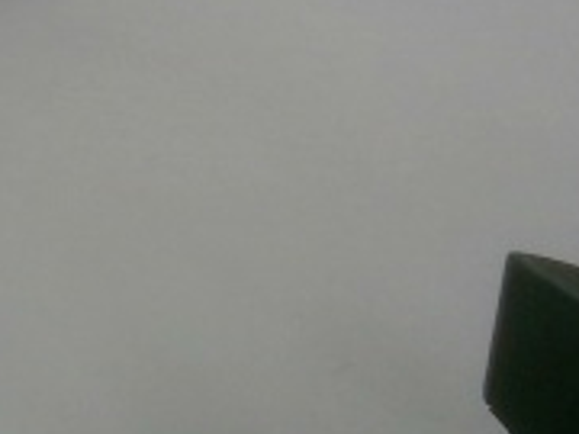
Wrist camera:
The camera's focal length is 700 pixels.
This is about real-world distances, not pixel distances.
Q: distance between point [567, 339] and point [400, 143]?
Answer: Approx. 0.210 m.
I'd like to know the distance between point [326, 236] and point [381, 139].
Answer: Approx. 0.061 m.
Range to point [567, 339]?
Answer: Approx. 0.091 m.
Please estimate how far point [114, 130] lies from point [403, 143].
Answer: Approx. 0.119 m.
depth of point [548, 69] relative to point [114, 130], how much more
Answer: Approx. 0.049 m.
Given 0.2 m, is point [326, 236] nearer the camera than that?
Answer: No.
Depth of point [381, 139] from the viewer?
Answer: Approx. 0.297 m.
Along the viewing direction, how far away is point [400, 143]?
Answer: Approx. 0.295 m.
